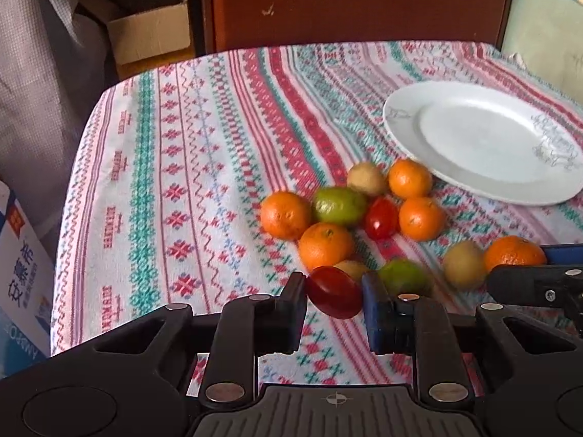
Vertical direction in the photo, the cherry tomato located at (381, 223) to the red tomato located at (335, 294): down.
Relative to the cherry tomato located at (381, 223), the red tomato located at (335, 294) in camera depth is closer.
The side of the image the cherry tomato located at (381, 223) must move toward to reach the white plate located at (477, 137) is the right.
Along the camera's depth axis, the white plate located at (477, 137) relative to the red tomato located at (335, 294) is farther.
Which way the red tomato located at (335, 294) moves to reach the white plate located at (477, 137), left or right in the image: right.
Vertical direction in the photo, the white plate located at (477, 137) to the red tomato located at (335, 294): down.
